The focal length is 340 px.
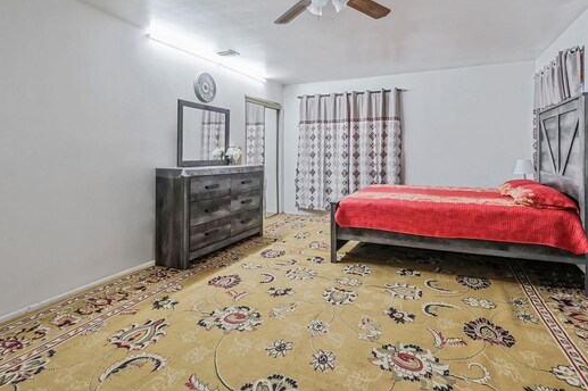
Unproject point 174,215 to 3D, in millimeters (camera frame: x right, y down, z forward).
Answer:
(-1227, 198, 3499)

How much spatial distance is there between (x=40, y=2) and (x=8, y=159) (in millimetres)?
1226

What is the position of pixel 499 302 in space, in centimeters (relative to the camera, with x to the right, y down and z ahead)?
(157, 82, 271)

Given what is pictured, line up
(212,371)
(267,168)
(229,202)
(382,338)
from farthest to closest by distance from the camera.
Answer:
1. (267,168)
2. (229,202)
3. (382,338)
4. (212,371)

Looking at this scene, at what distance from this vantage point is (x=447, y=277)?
325 centimetres

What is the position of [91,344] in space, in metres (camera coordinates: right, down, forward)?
(-1.22, 0.90, 2.08)

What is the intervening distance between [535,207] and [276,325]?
2.40 m

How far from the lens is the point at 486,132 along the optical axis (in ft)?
17.3

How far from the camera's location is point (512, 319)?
7.97ft

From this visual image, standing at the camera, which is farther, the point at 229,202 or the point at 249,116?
the point at 249,116

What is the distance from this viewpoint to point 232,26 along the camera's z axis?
11.4 feet

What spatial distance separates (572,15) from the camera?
10.8ft

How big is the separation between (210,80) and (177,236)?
2196 millimetres

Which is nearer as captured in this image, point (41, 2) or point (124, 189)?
point (41, 2)

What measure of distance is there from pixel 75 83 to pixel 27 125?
54 cm

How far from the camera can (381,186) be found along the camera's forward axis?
4562 millimetres

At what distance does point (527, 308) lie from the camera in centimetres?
262

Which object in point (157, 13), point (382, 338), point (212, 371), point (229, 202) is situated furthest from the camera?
point (229, 202)

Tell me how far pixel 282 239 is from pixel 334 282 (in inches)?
66.8

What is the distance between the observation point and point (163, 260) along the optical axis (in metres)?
3.61

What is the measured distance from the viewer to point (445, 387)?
173cm

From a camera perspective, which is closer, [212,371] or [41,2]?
[212,371]

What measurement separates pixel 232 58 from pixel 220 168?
67.8 inches
